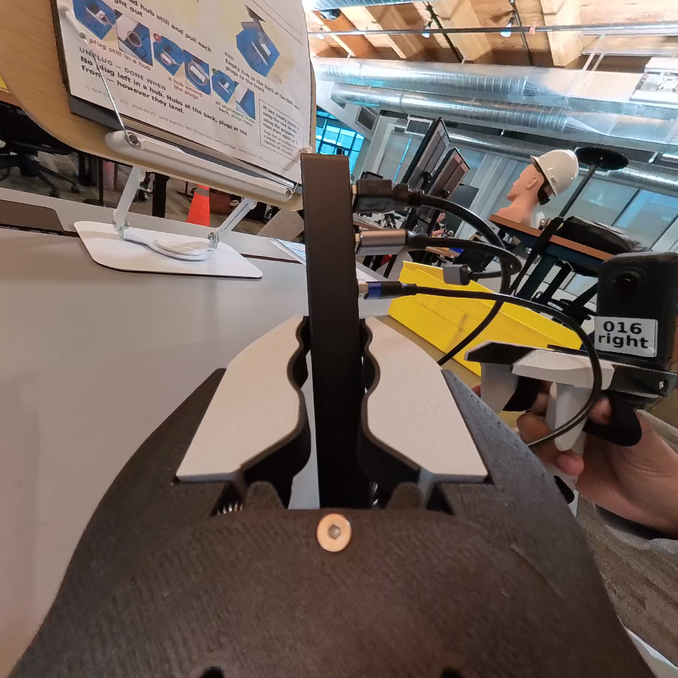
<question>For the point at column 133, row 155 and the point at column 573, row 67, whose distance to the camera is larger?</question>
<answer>The point at column 573, row 67</answer>
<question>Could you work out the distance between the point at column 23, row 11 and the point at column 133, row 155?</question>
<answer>Roughly 0.102m</answer>
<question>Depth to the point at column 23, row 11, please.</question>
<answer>Roughly 0.218m</answer>
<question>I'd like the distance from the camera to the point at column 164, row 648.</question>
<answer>Roughly 0.038m</answer>
